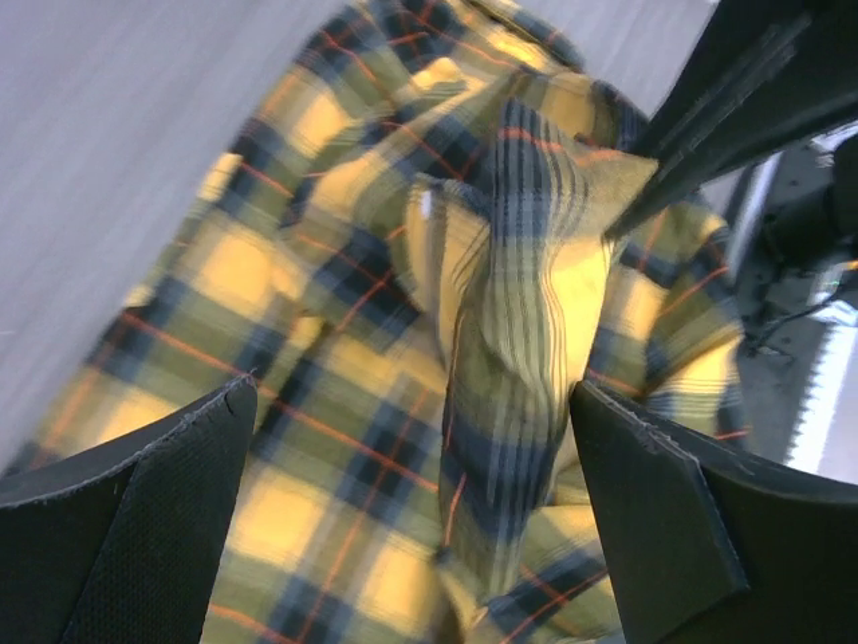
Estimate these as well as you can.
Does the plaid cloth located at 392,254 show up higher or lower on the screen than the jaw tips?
In the image, the plaid cloth located at 392,254 appears higher than the jaw tips.
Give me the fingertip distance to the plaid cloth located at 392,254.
Distance is 23.3 cm.
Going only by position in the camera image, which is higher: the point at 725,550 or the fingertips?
In the camera image, the fingertips appear higher than the point at 725,550.
